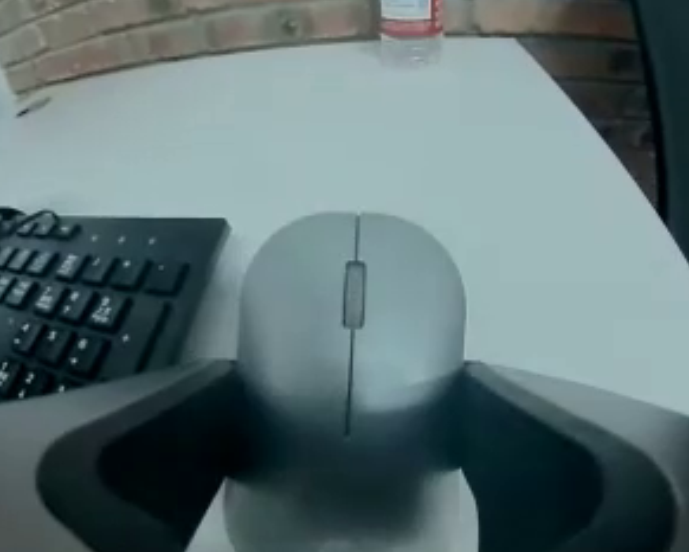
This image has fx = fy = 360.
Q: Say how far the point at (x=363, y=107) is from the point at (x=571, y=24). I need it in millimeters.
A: It comes to 323 millimeters.
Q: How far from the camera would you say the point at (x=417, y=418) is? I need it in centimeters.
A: The camera is 8.6 centimeters from the point at (x=417, y=418).
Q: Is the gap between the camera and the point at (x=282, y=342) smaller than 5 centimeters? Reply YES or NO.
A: NO
